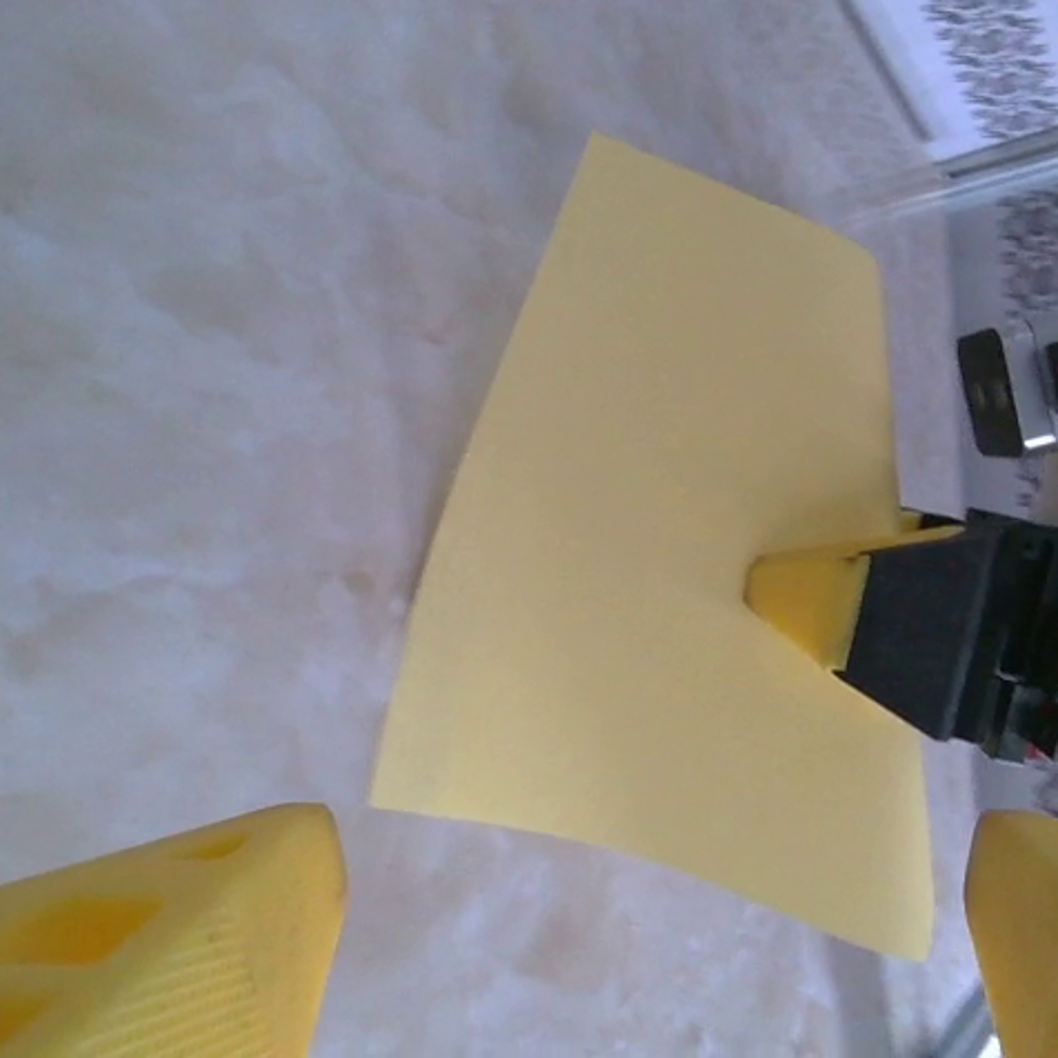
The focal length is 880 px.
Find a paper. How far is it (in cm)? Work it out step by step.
Location: (685, 423)
Opposite edges: (647, 857), (827, 231)
Span in the image = √((827 - 647)² + (857 - 231)²) = 651 px
Physical span ≈ 18.7 cm
Distance from the camera = focal length × physical span / span in the image = 880 × 18.7 / 651 = 25.3 cm
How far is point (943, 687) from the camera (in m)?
0.23
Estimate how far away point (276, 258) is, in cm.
21.3
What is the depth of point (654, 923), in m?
0.33
